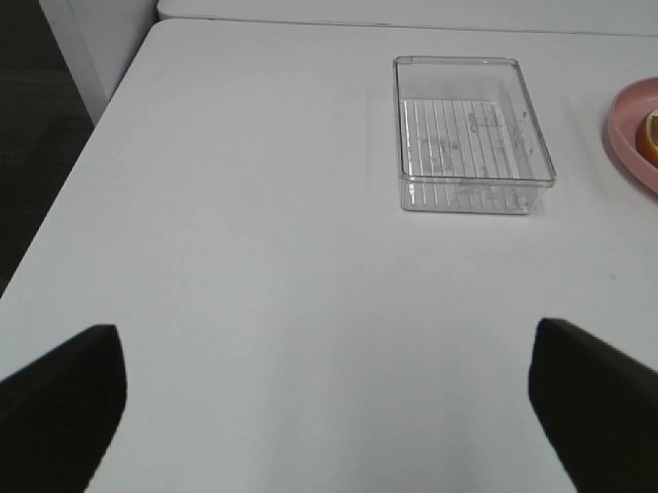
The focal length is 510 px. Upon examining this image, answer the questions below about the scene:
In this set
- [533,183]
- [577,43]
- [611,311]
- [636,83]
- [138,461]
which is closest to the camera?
[138,461]

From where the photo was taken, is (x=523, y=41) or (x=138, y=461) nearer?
(x=138, y=461)

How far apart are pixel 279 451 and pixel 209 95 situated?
405mm

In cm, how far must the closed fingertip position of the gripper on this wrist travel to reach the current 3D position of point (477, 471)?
26.2

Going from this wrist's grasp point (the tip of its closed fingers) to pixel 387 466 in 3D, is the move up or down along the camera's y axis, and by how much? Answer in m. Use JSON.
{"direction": "down", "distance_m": 0.125}

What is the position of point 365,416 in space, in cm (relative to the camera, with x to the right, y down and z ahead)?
(2.6, 13.2, 35.0)

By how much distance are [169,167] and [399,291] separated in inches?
10.26

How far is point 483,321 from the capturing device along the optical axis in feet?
1.31

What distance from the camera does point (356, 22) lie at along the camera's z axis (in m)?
0.69

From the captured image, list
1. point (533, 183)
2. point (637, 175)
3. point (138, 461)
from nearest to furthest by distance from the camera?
point (138, 461) → point (533, 183) → point (637, 175)

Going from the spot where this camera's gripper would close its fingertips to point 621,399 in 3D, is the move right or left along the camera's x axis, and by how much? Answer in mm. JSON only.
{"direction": "right", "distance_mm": 51}

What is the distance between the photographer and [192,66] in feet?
2.05

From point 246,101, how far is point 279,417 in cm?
36.3

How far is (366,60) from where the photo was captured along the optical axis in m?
0.64

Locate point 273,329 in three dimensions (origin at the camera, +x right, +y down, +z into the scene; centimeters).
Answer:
(-4.1, 8.1, 39.3)

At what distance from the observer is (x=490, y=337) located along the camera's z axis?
391 millimetres

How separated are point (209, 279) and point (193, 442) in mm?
129

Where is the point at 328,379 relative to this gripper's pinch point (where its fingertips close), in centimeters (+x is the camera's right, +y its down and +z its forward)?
(0.1, 8.1, 24.7)

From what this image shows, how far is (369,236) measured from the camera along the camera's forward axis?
45.6 centimetres

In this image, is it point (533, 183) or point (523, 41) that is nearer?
point (533, 183)

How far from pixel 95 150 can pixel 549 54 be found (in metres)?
0.55

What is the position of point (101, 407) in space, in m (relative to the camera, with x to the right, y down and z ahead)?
(-0.048, 0.039, 0.108)

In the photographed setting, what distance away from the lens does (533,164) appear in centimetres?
47.7

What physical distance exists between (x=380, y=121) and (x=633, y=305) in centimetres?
29.8

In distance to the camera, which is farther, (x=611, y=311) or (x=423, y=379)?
(x=611, y=311)

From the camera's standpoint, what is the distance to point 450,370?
373mm

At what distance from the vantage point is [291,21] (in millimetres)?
696
